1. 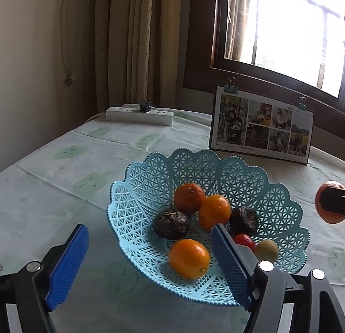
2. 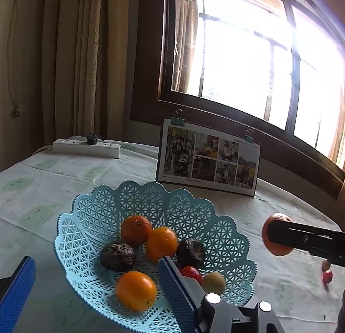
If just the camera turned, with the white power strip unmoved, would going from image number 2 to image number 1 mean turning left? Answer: Yes
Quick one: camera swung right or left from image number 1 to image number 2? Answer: Right
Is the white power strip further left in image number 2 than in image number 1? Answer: Yes
